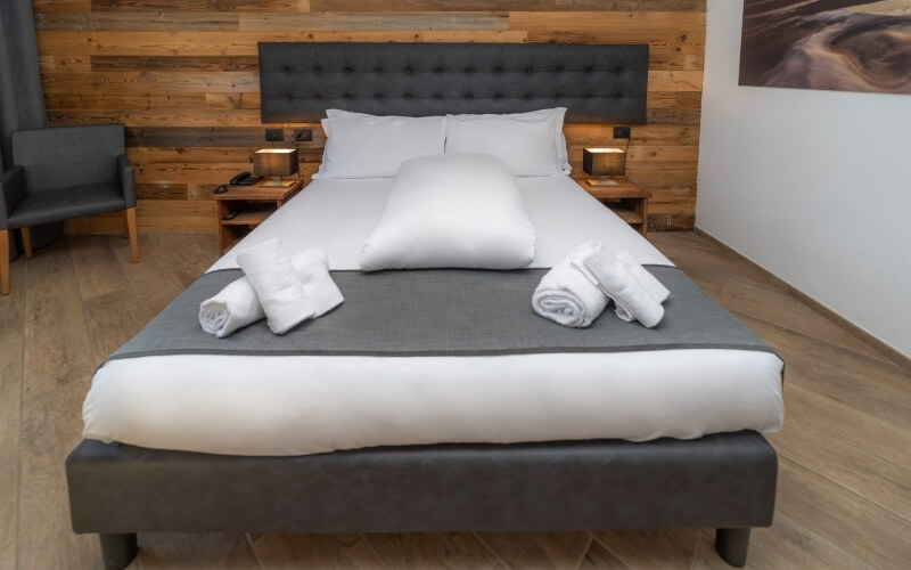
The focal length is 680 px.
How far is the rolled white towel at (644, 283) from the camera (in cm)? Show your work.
Opposite edges: (628, 253), (628, 321)
Physical span: about 16.9 cm
Apparent span = 321 - 253 = 68 px
Depth = focal length * physical span / apparent span = 680 * 16.9 / 68 = 169.0 cm
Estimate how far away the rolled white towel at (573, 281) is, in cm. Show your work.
Opposite edges: (583, 243), (583, 328)
Physical span: about 19.5 cm
Apparent span = 328 - 243 = 85 px
Depth = focal length * physical span / apparent span = 680 * 19.5 / 85 = 156.0 cm
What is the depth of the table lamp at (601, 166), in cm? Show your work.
Opposite edges: (582, 166), (626, 166)
Physical span: about 23.1 cm
Apparent span = 626 - 582 = 44 px
Depth = focal length * physical span / apparent span = 680 * 23.1 / 44 = 357.0 cm
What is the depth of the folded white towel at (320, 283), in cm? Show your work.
Opposite edges: (306, 249), (328, 313)
Physical span: about 16.6 cm
Apparent span = sqrt((328 - 306)^2 + (313 - 249)^2) = 68 px
Depth = focal length * physical span / apparent span = 680 * 16.6 / 68 = 166.0 cm
